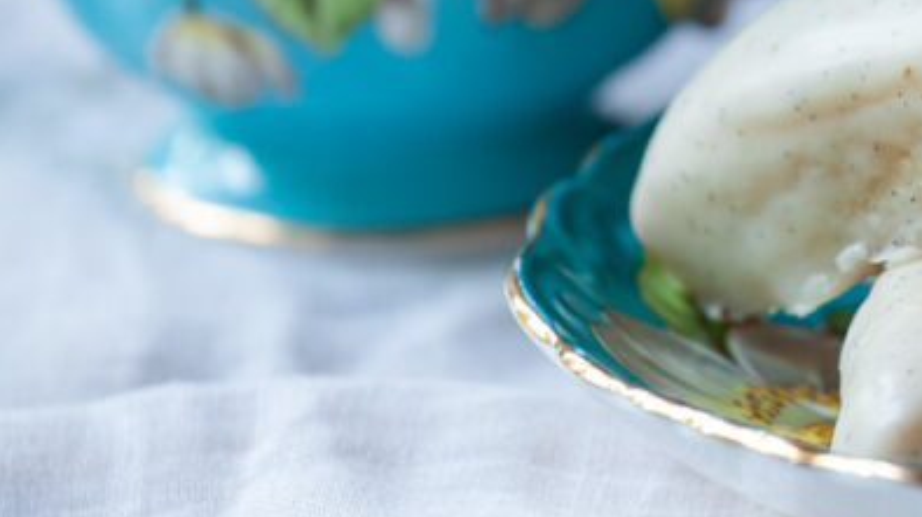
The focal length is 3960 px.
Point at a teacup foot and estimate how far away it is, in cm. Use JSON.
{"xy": [314, 235], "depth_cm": 36.3}
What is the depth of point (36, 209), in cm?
36.9
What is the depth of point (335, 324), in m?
0.35
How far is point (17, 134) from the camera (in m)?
0.39
